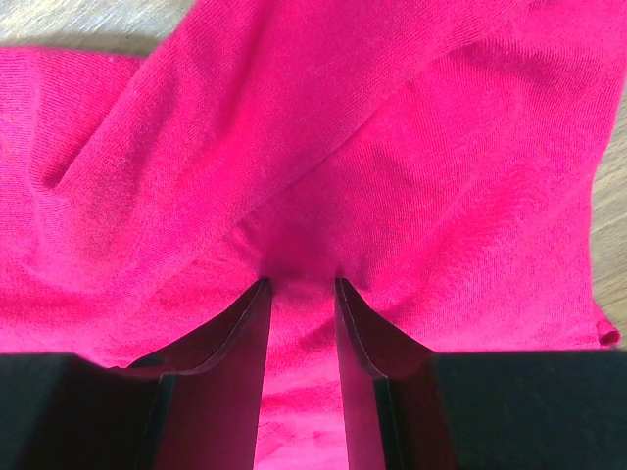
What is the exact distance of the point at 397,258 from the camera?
0.139 m

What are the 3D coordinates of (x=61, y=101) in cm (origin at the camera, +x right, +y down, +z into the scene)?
(-7.1, -3.8, 10.6)

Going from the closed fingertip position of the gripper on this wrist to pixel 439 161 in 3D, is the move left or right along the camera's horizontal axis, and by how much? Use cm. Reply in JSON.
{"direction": "right", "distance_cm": 4.4}

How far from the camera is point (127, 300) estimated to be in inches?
5.49

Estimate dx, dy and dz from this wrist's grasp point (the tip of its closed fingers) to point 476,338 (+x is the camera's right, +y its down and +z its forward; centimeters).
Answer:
(7.4, 2.3, 1.4)

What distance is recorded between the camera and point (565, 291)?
0.502 ft

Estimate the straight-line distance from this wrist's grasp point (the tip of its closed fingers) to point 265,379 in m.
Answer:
0.050

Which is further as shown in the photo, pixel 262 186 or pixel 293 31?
pixel 262 186

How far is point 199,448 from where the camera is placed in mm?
66

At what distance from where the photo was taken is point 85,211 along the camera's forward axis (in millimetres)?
119

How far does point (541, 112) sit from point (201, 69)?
10.2 cm

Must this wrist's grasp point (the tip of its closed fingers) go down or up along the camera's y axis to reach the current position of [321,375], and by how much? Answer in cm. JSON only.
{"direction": "down", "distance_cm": 4.2}

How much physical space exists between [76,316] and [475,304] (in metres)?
0.151

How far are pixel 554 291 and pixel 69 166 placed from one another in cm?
17.8

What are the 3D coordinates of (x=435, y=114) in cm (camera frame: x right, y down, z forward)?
(3.6, -3.7, 11.4)

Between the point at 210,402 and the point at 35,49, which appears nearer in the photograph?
the point at 210,402

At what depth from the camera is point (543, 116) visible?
0.118 m

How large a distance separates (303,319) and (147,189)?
7.6 cm

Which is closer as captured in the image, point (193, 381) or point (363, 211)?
point (193, 381)

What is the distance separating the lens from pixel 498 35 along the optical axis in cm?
10.5

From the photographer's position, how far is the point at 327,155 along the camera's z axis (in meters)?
0.119

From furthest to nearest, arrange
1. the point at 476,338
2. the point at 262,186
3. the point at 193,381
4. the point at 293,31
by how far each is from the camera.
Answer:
the point at 476,338
the point at 262,186
the point at 293,31
the point at 193,381

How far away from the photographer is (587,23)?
0.339 ft

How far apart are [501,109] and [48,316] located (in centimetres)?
17.3

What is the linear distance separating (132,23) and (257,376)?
0.347 ft

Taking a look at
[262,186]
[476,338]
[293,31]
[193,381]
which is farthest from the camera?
[476,338]

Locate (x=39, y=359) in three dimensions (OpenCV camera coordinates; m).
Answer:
(-0.025, 0.011, 0.034)
